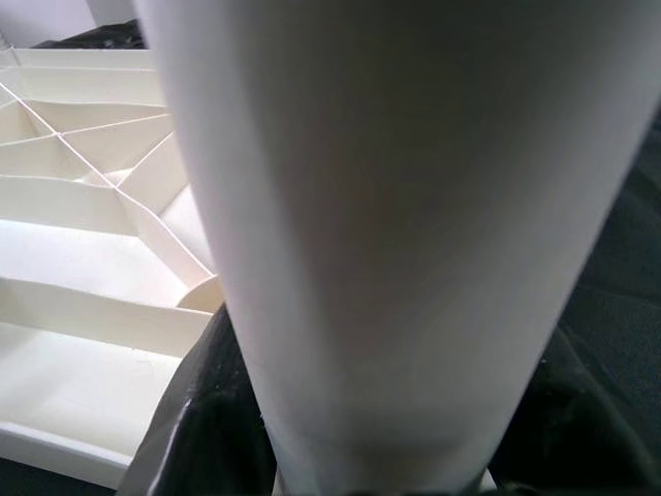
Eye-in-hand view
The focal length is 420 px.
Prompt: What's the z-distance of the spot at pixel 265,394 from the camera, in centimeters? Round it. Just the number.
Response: 6

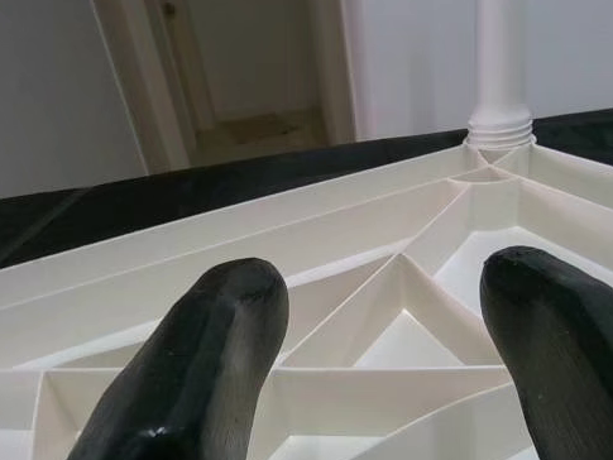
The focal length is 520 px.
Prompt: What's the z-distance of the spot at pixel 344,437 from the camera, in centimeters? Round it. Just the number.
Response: 18

